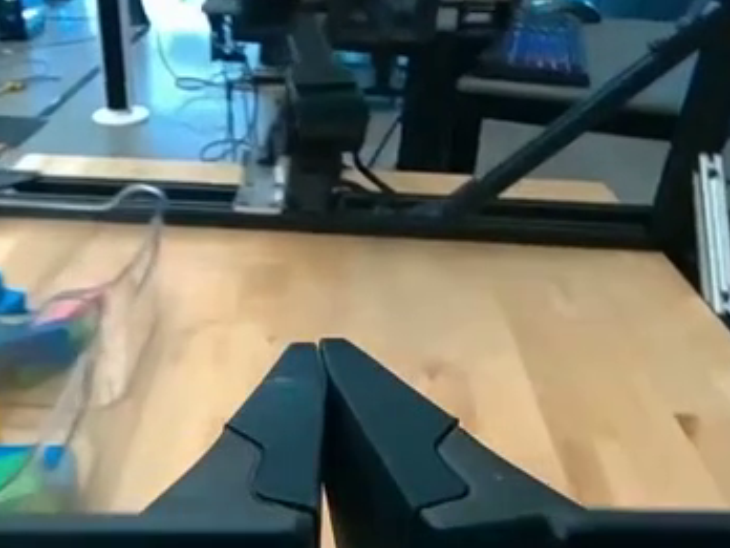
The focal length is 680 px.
Operator: Give me the difference in range between the surface at x=3, y=366 and the surface at x=368, y=387, the first being farther. Answer in millimeters. Roughly is fine.
Robot: 369 millimetres.
Operator: Give me the difference in range between the surface at x=426, y=66 and the surface at x=282, y=133, the first being farther. Answer in millimeters. Roughly is fine.
Robot: 364 millimetres.
Operator: Give me the difference in range between the surface at x=441, y=97 and the surface at x=24, y=486, the first being farther. Answer in millimeters. Roughly is fine.
Robot: 744 millimetres.
Operator: Report the depth value at the surface at x=550, y=280. Answer in millimeters. Roughly is fine.
Robot: 686 millimetres.
